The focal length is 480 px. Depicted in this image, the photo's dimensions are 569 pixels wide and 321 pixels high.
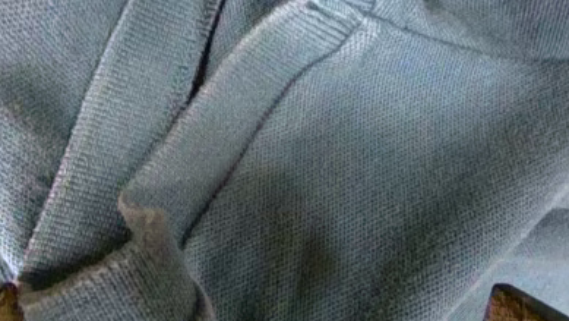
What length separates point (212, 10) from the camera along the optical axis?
0.432 feet

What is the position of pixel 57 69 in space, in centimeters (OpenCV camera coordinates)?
(-5.4, -2.1, 10.8)

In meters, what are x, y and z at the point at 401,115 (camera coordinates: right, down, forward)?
(0.033, -0.013, 0.138)

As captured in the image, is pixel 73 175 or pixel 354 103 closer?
pixel 73 175

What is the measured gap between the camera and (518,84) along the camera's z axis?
0.144 metres

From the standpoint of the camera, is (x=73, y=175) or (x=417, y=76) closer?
(x=73, y=175)

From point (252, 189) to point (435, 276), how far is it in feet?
0.174

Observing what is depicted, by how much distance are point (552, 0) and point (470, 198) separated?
0.063m

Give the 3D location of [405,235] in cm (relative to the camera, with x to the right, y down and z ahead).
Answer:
(3.3, 2.0, 13.1)

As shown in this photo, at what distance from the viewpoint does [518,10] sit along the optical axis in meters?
0.140

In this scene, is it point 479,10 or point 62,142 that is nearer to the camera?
point 62,142

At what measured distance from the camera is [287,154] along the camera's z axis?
0.134 meters

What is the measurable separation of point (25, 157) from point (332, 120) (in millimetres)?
80

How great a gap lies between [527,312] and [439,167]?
5.8cm

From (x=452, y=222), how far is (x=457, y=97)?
0.118 feet

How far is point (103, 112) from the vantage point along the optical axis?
118 mm

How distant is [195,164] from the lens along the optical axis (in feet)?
0.418

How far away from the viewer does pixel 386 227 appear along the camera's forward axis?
132mm

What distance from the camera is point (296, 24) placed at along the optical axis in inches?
4.66

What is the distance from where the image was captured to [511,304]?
9.0 cm

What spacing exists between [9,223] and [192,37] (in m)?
0.066
